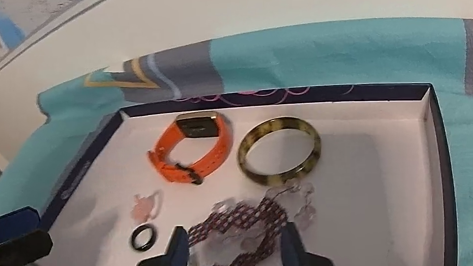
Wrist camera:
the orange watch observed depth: 254 millimetres
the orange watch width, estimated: 66 millimetres
